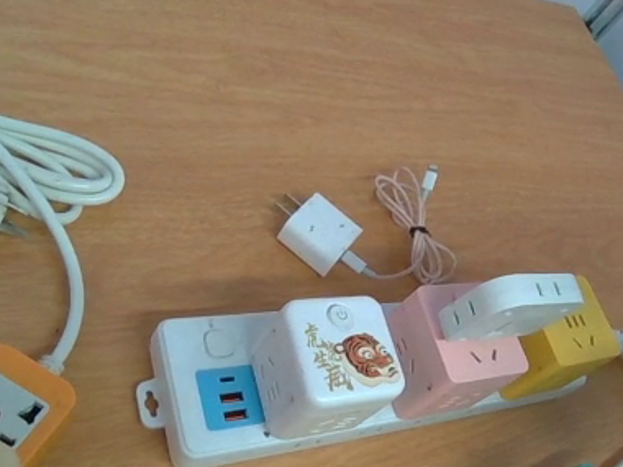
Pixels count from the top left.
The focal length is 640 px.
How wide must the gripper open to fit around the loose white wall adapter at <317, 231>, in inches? About 1.7 inches
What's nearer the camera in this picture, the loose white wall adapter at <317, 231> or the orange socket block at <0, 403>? The orange socket block
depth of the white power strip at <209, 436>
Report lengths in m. About 0.325 metres
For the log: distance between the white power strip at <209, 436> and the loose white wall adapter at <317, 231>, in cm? About 16.1 centimetres
